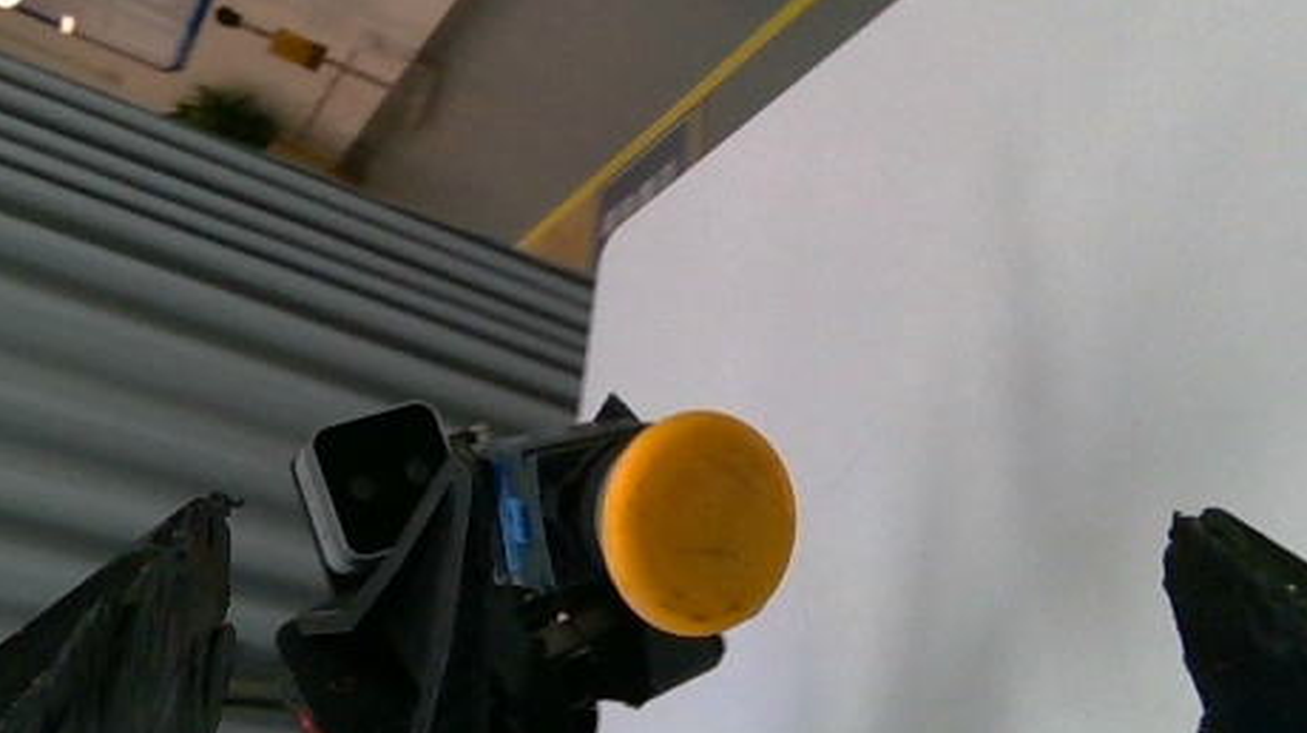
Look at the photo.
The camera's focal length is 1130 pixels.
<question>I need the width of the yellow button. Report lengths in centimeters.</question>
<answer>3.1</answer>
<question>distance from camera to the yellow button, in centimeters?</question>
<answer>16.7</answer>
